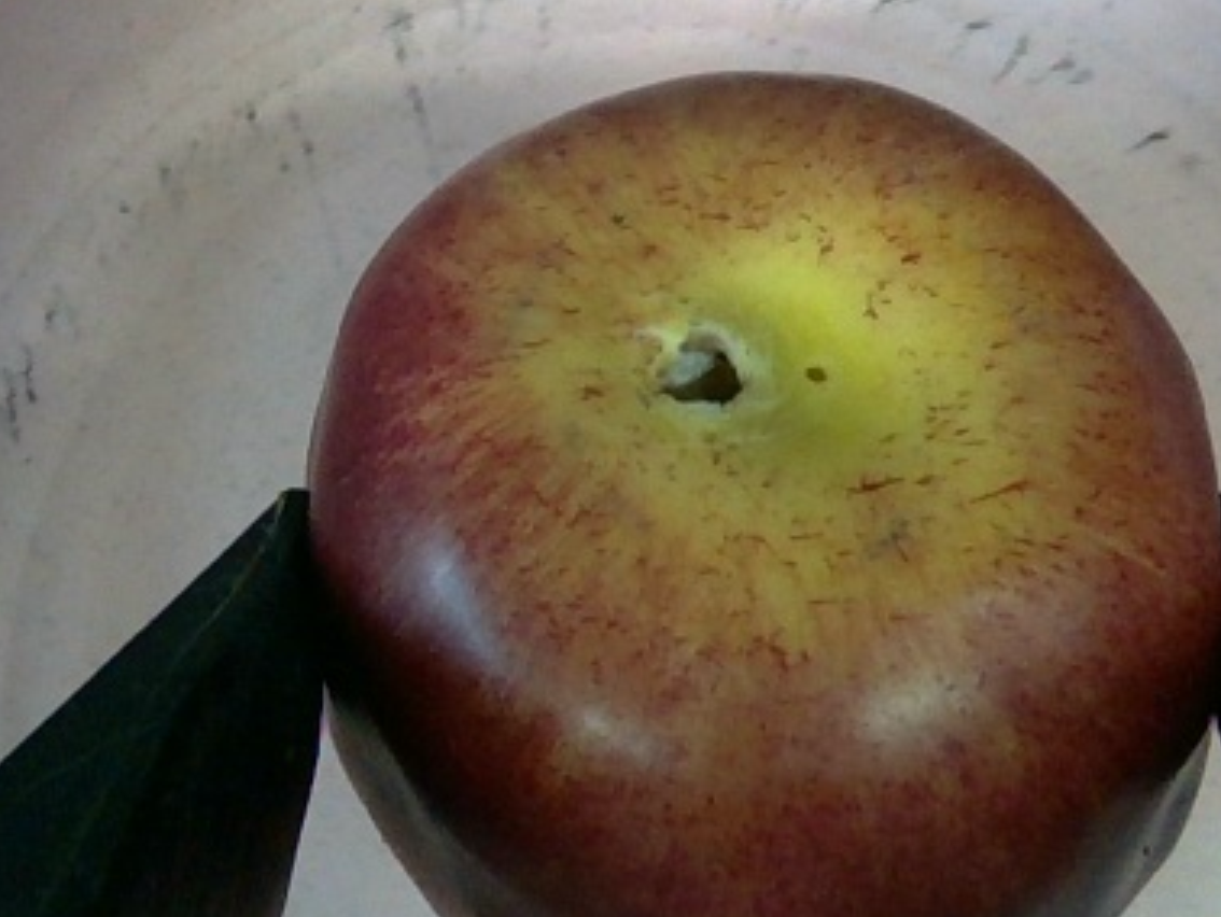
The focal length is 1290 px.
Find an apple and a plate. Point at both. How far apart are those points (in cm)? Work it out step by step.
Apple: at (770, 550), depth: about 7.8 cm
Plate: at (1, 379), depth: about 15.8 cm
Gap across the image: about 8.6 cm
Depth gap = 15.8 - 7.8 = 8.0 cm
Total distance = sqrt(gap across the image^2 + depth gap^2) = sqrt(8.6^2 + 8.0^2) = 11.7 cm
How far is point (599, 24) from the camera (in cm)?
18.2
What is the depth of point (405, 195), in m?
0.172
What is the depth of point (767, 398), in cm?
8.3
